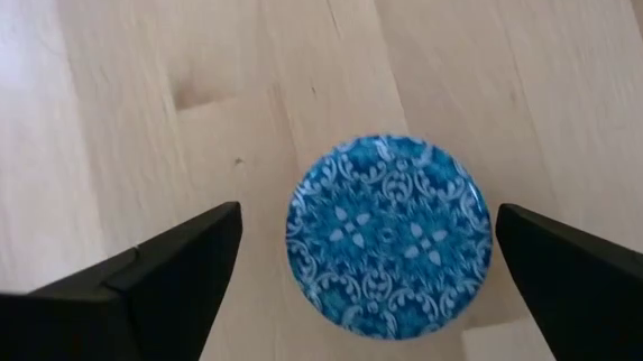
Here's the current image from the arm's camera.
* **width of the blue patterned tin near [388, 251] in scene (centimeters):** 6
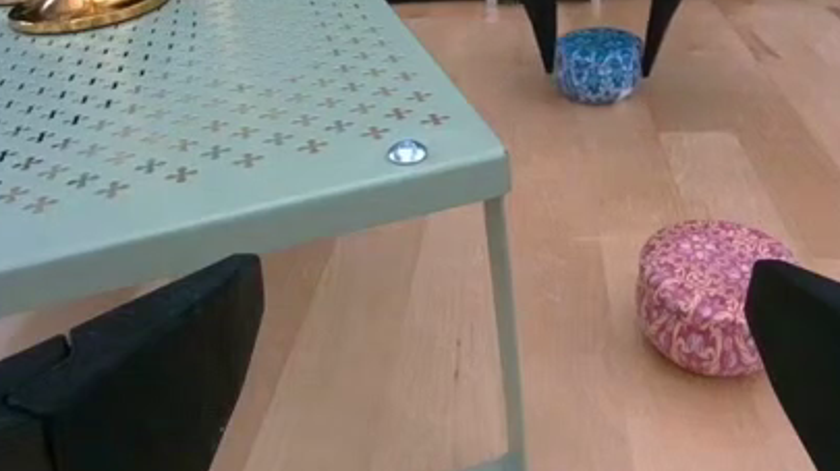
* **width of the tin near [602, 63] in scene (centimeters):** 6
